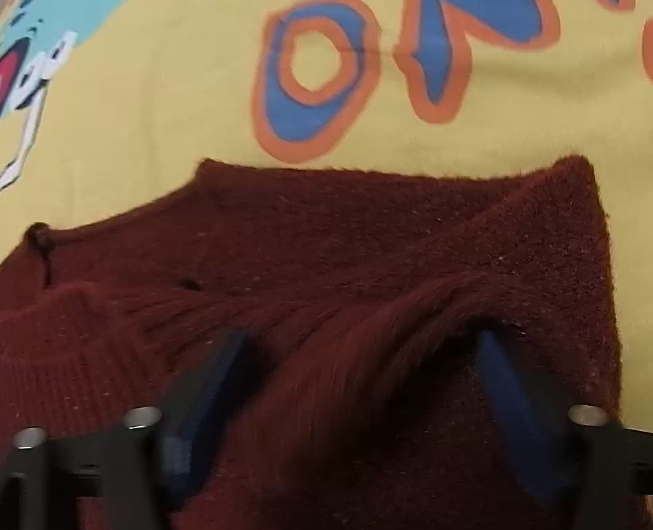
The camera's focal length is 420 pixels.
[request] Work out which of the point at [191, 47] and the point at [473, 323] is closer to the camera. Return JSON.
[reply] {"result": "point at [473, 323]"}
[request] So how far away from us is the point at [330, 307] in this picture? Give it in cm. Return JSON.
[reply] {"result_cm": 15.1}
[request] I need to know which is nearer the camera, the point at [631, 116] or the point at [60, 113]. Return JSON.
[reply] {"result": "point at [631, 116]"}
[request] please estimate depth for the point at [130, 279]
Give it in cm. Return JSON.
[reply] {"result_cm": 21.9}
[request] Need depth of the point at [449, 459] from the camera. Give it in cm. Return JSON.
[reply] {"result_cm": 12.5}
